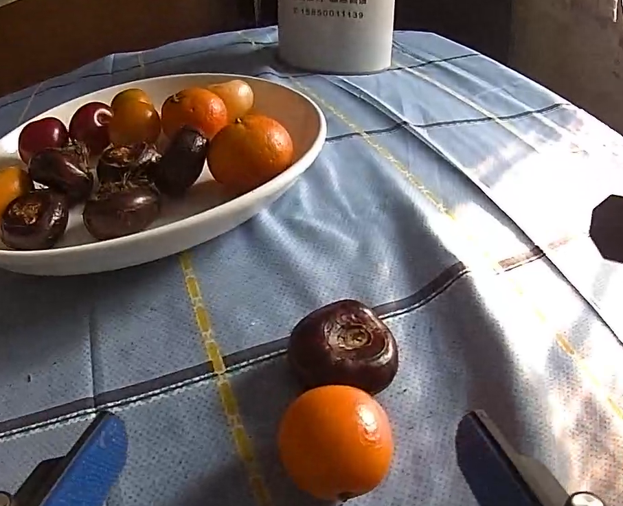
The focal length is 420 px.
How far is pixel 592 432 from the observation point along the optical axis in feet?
0.443

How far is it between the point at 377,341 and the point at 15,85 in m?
1.205

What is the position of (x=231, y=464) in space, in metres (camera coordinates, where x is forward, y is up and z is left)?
(0.130, -0.072, 0.027)

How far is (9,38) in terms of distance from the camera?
2.641 feet

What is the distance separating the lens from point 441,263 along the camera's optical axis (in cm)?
20.9

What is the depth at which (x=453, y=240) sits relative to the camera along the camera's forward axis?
225 mm

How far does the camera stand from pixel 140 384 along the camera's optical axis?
153mm

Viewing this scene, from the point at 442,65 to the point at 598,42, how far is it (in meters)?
1.103

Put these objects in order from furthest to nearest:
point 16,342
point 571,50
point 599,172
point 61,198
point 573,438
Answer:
1. point 571,50
2. point 599,172
3. point 61,198
4. point 16,342
5. point 573,438

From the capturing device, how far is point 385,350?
149mm

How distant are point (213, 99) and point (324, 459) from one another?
236 millimetres

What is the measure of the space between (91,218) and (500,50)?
1583 millimetres

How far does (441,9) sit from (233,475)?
4.739ft

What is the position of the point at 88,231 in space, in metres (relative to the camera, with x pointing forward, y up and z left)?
(0.196, 0.013, 0.114)

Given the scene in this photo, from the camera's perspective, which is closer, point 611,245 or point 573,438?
point 611,245

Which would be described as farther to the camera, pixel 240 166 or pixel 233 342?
pixel 240 166

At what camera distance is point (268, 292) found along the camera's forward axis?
0.193 meters

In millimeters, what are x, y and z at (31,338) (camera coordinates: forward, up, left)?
(167, -37, 134)

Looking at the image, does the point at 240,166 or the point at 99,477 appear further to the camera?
the point at 240,166

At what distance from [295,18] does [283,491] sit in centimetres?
46.2

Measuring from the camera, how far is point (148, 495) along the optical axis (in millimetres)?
119

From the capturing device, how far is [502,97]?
0.415 metres

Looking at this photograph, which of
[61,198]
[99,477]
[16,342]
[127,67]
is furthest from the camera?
[127,67]
